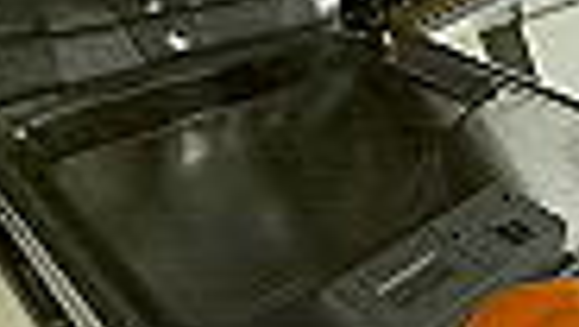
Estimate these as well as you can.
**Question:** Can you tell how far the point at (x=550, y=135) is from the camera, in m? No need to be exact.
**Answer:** I'd estimate 0.56 m.

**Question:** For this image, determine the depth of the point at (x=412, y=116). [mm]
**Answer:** The point at (x=412, y=116) sits about 636 mm away.

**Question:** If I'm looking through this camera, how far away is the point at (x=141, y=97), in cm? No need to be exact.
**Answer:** It's 66 cm away.

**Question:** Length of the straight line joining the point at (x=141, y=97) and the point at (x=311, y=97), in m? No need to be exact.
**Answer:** Roughly 0.19 m.

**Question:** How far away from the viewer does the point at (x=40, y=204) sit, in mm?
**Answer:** Around 487 mm.

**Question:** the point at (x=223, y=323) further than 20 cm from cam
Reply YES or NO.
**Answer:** YES.

